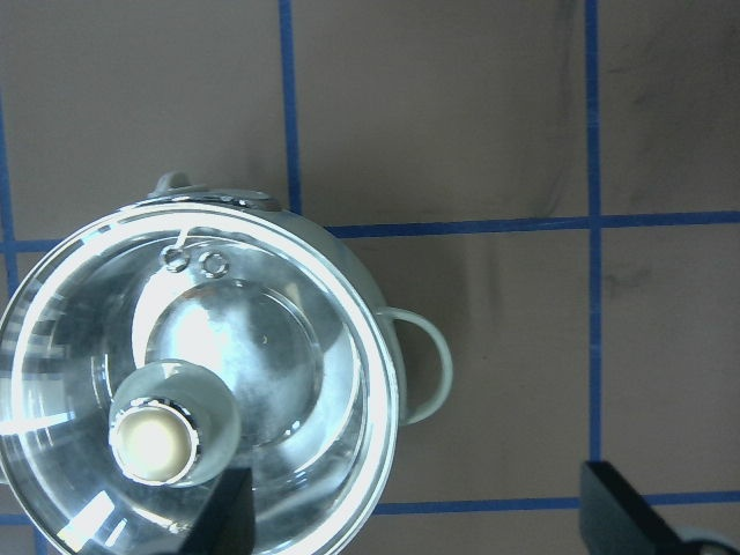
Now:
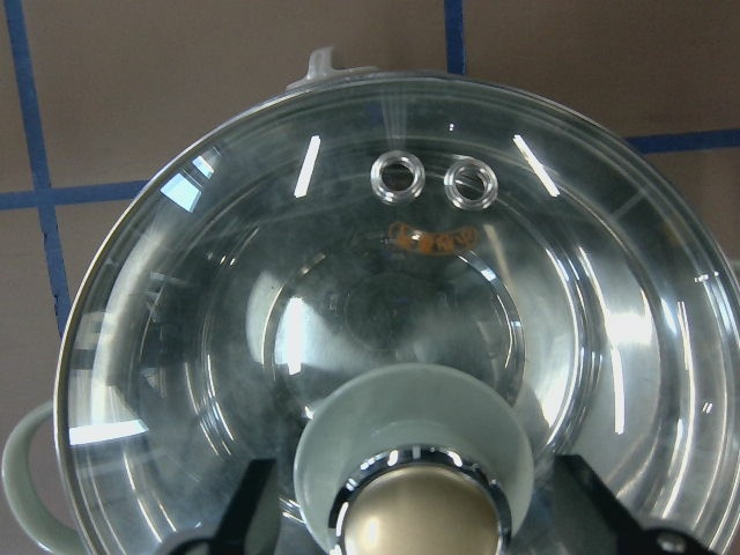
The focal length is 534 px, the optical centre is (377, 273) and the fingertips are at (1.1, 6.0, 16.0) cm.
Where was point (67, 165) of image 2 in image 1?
[26, 226]
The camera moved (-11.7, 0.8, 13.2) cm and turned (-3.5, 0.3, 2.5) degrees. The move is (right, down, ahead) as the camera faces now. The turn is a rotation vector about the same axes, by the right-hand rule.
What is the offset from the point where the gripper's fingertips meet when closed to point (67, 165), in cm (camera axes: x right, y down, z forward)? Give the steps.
Match in image 1: (26, 226)
Lens distortion: small
With the camera's turn undone = (26, 226) rotated by (3.5, -0.3, -2.5) degrees = (17, 208)
Parallax in x = 17 - 67 = -50 px
Pixels from centre = 17 - 377 = -360 px
Depth = (focal length * move right - pixels from centre * move ahead) / parallax = (534 * (-11.7) - (-360) * 13.2) / (-50) = (-6247.8 - (-4752)) / (-50) = -1495.8 / (-50) = 29.9 cm
Right of the camera = (x - centre x) * depth / focal length = (67 - 377) * 29.9 / 534 = -17.4 cm
Down from the camera = (y - centre y) * depth / focal length = (165 - 273) * 29.9 / 534 = -6.0 cm
From the fingertips = (right, down, depth) - fingertips = (-17.4, -6.0, 29.9) - (1.1, 6.0, 16.0) = (-18.5, -12.0, 13.9) cm
Between the fingers? no
